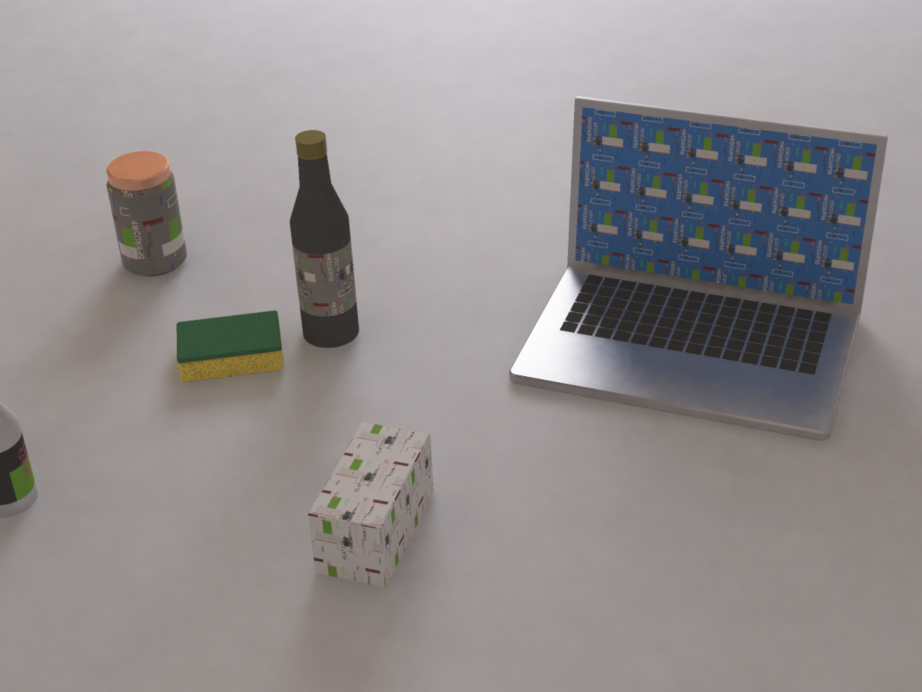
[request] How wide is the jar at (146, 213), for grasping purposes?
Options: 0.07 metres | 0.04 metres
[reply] 0.07 metres
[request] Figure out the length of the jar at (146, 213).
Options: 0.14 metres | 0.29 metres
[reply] 0.14 metres
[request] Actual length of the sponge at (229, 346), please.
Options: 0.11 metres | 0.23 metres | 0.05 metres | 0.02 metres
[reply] 0.11 metres
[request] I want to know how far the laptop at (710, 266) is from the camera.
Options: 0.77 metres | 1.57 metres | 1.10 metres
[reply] 1.57 metres
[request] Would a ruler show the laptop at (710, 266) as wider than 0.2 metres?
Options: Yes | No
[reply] Yes
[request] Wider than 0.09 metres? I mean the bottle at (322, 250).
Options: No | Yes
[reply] No
